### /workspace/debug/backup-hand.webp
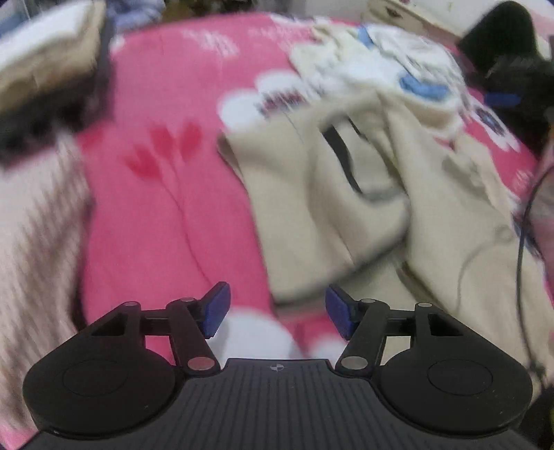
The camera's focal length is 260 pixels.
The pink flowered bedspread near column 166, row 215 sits 0.272 metres from the camera.
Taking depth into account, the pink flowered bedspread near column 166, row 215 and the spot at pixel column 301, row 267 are 0.159 metres apart.
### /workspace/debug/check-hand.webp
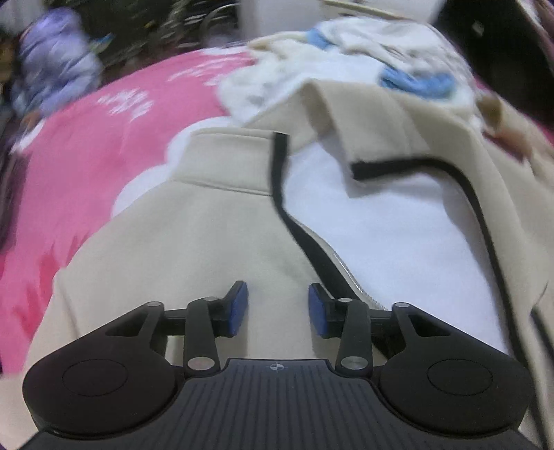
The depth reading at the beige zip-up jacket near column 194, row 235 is 0.168 metres.
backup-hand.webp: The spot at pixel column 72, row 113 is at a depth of 0.285 metres.
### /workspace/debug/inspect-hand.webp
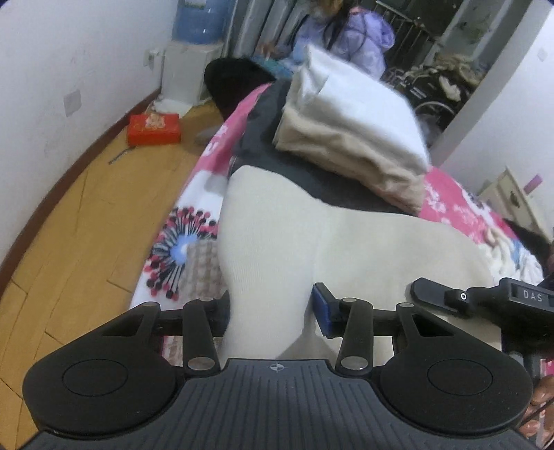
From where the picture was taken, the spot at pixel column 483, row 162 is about 1.388 metres away.
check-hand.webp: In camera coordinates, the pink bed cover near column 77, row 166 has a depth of 0.260 metres.
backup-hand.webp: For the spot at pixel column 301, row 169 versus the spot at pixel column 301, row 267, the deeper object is the spot at pixel column 301, row 169.
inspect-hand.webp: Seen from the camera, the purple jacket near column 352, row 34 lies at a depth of 0.681 metres.
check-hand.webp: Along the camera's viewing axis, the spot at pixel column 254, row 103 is 0.260 metres out.
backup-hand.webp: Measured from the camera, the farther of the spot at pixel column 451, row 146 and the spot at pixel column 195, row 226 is the spot at pixel column 451, row 146.
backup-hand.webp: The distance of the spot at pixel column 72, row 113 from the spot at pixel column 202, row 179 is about 0.273 metres.
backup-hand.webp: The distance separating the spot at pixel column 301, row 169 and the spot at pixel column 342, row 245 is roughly 0.102 metres.
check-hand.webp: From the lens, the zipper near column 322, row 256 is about 0.162 metres away.
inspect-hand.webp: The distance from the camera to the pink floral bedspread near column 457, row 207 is 0.601 metres.
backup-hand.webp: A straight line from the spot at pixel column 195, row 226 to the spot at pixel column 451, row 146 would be 0.459 metres long.
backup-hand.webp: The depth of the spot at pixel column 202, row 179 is 0.299 metres.
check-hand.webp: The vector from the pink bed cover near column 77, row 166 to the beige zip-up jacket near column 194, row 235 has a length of 0.249 metres.
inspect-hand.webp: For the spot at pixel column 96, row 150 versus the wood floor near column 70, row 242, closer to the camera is the wood floor near column 70, row 242.
